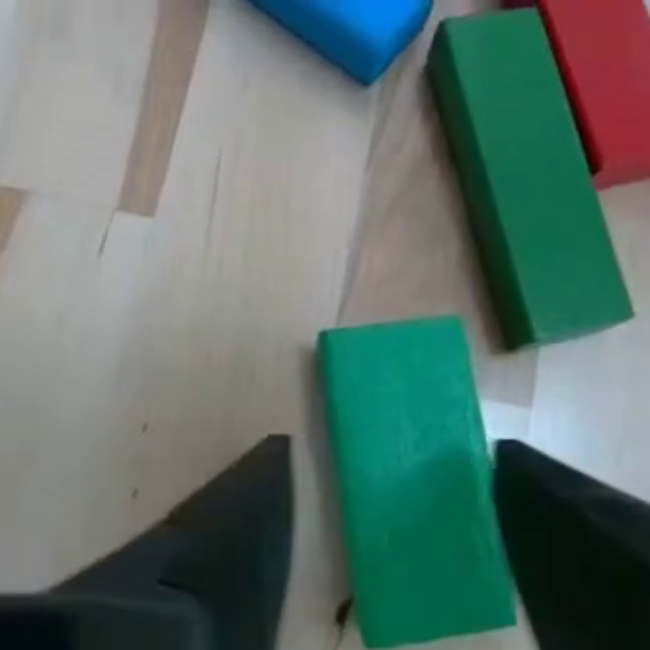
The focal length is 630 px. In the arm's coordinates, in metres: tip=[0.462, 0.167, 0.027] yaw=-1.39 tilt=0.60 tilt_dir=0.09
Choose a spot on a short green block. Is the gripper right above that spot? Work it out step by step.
Short green block: pixel (412, 479)
Spot straight below the gripper: (397, 465)
Gap right in the picture ~ 0.003 m
Gap up in the picture ~ -0.003 m
Picture right, in the arm's axes = (cos(yaw), sin(yaw)) = (cos(-1.39), sin(-1.39)) = (0.180, -0.984)
Picture up, in the arm's axes = (-sin(yaw), cos(yaw)) = (0.984, 0.180)
Move = gap right * picture right + gap up * picture up = 0.003 * (0.180, -0.984) + (-0.003) * (0.984, 0.180) = (-0.002, -0.003) m
New position = tip + move = (0.462, 0.167) + (-0.002, -0.003) = (0.460, 0.164) m
Distance to move = sqrt((-0.002)**2 + (-0.003)**2) = 0.004 m
Lined up (within 0.02 m)? 0.004 < 0.02, so yes
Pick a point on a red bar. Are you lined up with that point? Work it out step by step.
Red bar: pixel (613, 81)
Spot straight below the gripper: (397, 465)
Gap right in the picture ~ 0.048 m
Gap up in the picture ~ 0.083 m
Picture right, in the arm's axes = (cos(yaw), sin(yaw)) = (cos(-1.39), sin(-1.39)) = (0.180, -0.984)
Picture up, in the arm's axes = (-sin(yaw), cos(yaw)) = (0.984, 0.180)
Move = gap right * picture right + gap up * picture up = 0.048 * (0.180, -0.984) + 0.083 * (0.984, 0.180) = (0.090, -0.032) m
New position = tip + move = (0.462, 0.167) + (0.090, -0.032) = (0.552, 0.135) m
Distance to move = sqrt(0.090**2 + (-0.032)**2) = 0.096 m
Lined up (within 0.02 m)? 0.096 >= 0.02, so no
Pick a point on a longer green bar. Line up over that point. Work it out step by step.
Longer green bar: pixel (526, 178)
Spot straight below the gripper: (397, 465)
Gap right in the picture ~ 0.027 m
Gap up in the picture ~ 0.059 m
Picture right, in the arm's axes = (cos(yaw), sin(yaw)) = (cos(-1.39), sin(-1.39)) = (0.180, -0.984)
Picture up, in the arm's axes = (-sin(yaw), cos(yaw)) = (0.984, 0.180)
Move = gap right * picture right + gap up * picture up = 0.027 * (0.180, -0.984) + 0.059 * (0.984, 0.180) = (0.063, -0.016) m
New position = tip + move = (0.462, 0.167) + (0.063, -0.016) = (0.525, 0.151) m
Distance to move = sqrt(0.063**2 + (-0.016)**2) = 0.065 m
Lined up before moving (within 0.02 m)? 0.065 >= 0.02, so no
